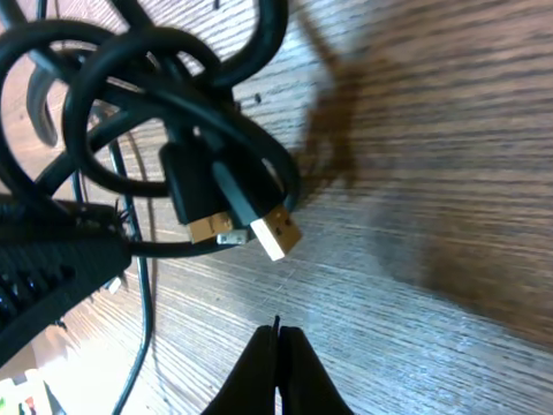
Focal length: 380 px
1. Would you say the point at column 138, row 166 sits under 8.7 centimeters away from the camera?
Nope
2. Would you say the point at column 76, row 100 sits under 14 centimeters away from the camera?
Yep
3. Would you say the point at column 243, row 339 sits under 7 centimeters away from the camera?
Nope
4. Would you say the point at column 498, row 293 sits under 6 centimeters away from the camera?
Nope
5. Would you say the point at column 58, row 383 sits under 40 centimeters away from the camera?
Nope
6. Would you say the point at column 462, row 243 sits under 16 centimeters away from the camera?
Yep
